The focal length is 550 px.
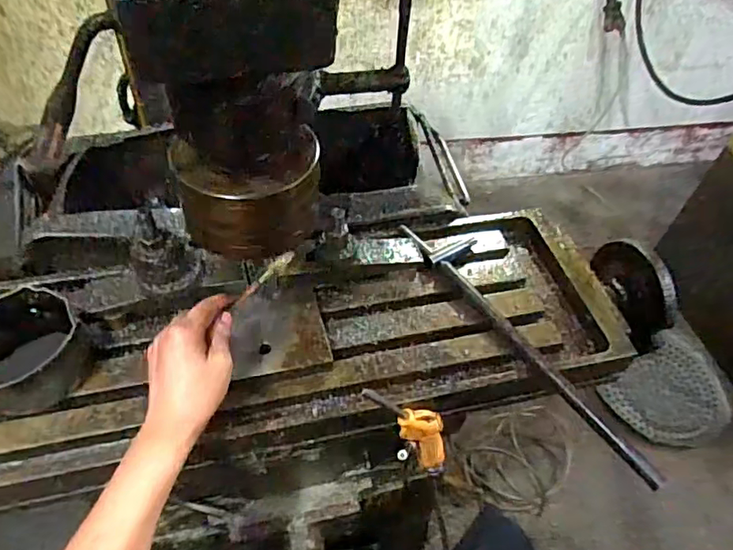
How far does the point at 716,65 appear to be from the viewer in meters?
1.914

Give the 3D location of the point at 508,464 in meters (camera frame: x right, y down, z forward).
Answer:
(0.367, 0.491, 1.405)

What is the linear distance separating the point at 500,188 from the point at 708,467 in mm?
1207

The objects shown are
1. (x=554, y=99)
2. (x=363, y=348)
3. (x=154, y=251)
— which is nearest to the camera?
(x=154, y=251)

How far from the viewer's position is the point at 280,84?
404 millimetres

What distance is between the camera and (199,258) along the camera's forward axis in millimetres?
565

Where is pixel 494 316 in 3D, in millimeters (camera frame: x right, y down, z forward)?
(143, 47, 613)

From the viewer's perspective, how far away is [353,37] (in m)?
1.632

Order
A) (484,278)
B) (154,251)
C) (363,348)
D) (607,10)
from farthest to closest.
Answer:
(607,10), (484,278), (363,348), (154,251)

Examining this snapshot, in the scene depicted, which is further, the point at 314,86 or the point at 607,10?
the point at 607,10

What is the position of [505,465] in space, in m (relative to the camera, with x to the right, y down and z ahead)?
(0.360, 0.495, 1.404)

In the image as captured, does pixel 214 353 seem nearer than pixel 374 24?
Yes

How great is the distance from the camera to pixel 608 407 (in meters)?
1.549

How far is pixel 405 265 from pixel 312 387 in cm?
17.6

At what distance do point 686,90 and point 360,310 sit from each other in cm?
191.5

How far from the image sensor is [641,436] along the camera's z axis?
1.482m

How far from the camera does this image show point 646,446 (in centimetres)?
147.5

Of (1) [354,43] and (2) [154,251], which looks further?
(1) [354,43]

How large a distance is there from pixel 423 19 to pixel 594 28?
1.872 ft

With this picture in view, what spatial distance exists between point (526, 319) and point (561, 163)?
175.2 cm

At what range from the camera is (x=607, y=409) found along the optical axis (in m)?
1.546

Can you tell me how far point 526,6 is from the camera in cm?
168.3

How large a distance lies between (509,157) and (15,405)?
1942mm
